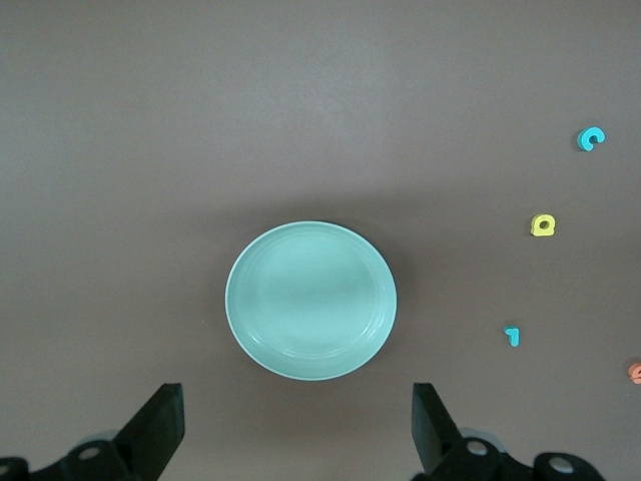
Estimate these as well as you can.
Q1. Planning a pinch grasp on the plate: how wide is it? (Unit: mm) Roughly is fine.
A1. 197 mm

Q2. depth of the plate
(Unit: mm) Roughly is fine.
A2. 468 mm

